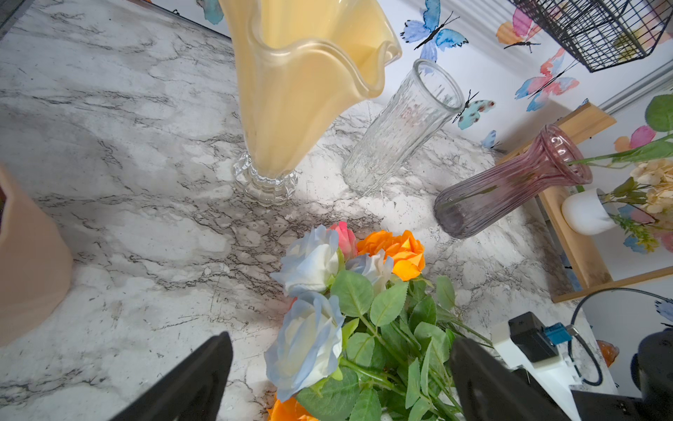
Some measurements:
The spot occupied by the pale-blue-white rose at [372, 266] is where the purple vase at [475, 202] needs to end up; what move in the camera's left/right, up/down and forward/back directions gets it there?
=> 7.9 in to the left, then 2.7 in down, then 6.6 in back.
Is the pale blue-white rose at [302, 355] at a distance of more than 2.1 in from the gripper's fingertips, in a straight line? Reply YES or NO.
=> YES.
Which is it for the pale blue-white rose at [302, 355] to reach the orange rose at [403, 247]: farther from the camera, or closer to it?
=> Farther.
